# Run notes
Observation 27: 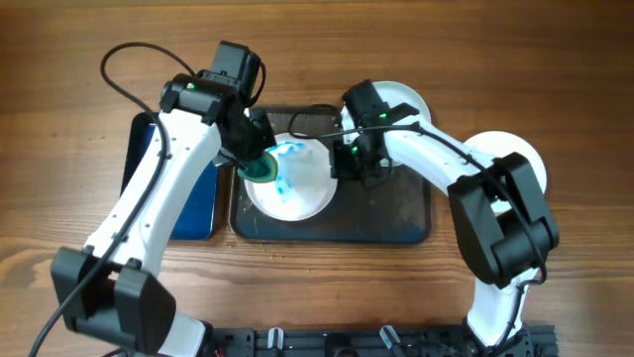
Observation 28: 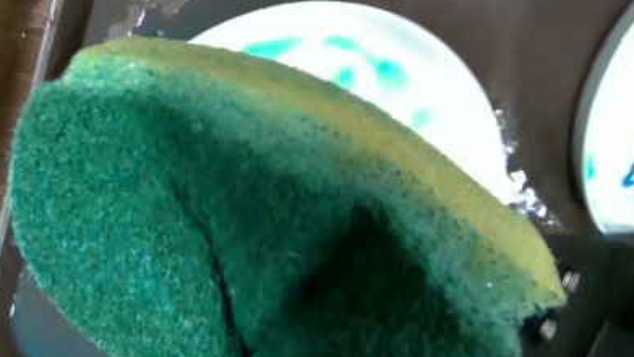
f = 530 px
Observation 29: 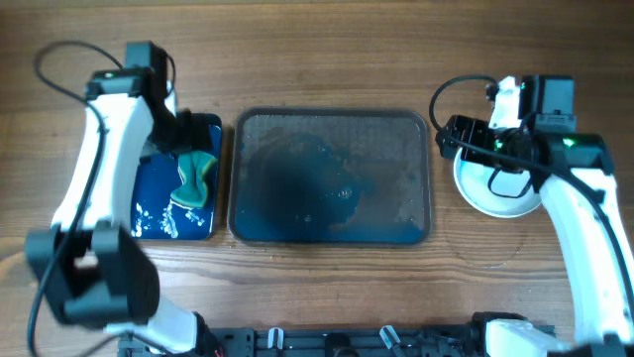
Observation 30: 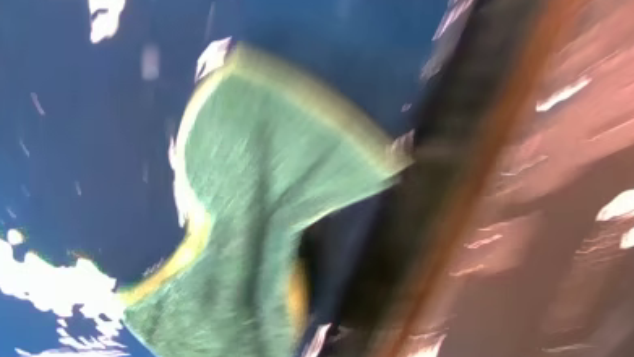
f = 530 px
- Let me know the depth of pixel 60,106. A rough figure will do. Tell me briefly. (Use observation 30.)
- 19 cm, roughly.
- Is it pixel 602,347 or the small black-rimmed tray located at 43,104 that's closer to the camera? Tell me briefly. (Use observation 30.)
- the small black-rimmed tray located at 43,104
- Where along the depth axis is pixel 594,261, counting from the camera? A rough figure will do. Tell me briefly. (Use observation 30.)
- Approximately 23 cm.
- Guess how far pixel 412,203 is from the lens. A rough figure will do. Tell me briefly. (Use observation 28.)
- Roughly 7 cm from the viewpoint.
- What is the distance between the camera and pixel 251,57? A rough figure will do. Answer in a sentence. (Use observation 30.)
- It's 19 cm away.
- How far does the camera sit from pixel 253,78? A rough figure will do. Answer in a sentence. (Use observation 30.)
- Pixel 253,78 sits about 16 cm away.
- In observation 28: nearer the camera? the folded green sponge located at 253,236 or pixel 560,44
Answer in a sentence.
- That would be the folded green sponge located at 253,236.
